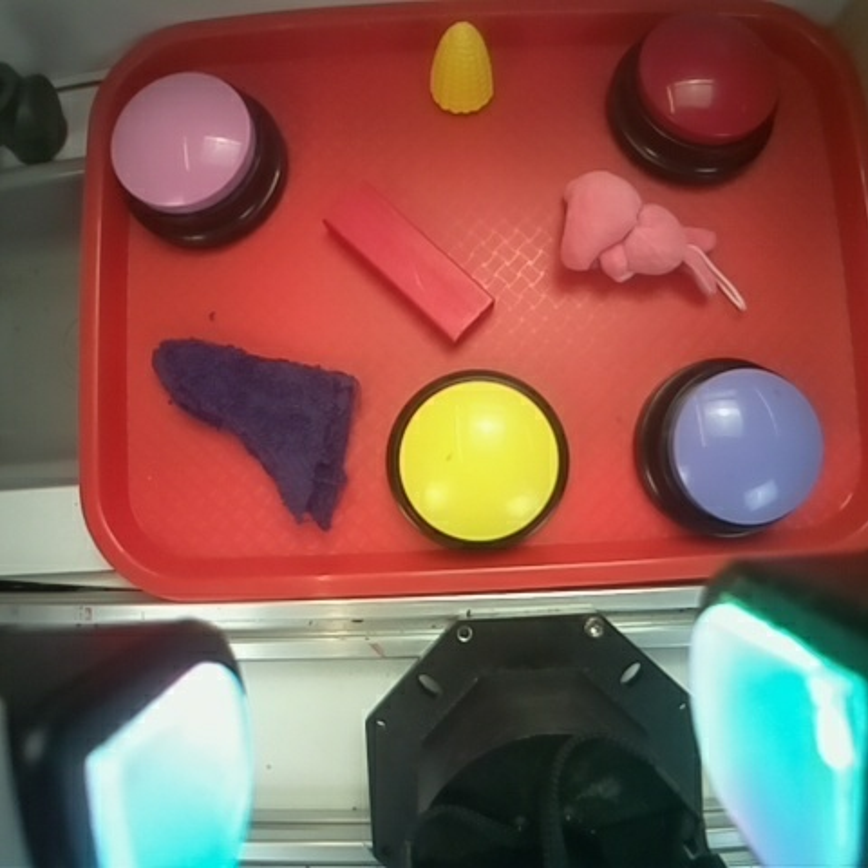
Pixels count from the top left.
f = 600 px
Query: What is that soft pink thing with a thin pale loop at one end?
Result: It is a small plush toy.
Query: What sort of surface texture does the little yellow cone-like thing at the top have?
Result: Small raised bumps
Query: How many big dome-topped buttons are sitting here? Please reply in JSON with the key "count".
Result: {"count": 4}
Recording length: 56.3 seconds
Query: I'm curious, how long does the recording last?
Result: The recording lasts 56.3 seconds.
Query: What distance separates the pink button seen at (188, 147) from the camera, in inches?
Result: About 11.5 inches from the camera.
